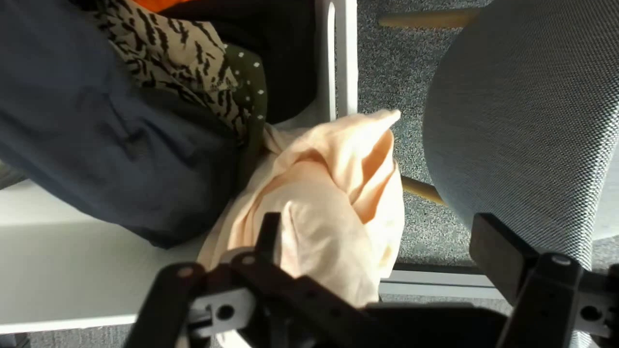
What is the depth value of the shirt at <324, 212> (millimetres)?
Approximately 186 mm.
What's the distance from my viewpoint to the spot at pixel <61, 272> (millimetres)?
Depth: 296 mm.
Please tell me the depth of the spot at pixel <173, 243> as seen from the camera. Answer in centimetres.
Depth: 30.9 cm.
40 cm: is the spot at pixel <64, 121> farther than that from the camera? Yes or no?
no
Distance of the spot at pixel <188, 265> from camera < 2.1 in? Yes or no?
no
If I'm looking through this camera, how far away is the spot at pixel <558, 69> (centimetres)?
29.0 cm.
